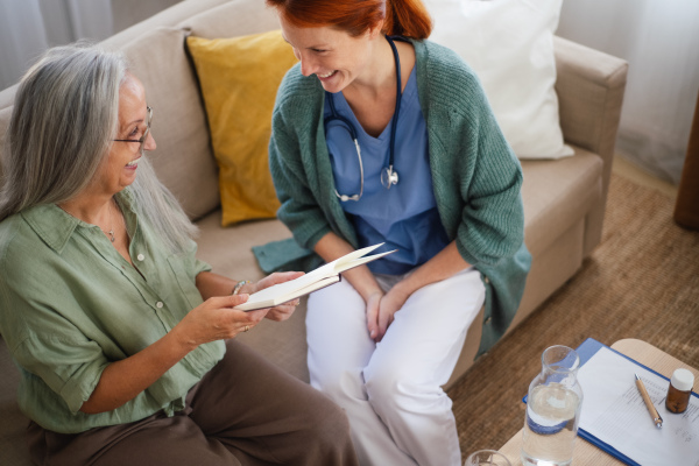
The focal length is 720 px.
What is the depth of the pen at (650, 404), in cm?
133.0
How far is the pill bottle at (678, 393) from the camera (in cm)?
130.5
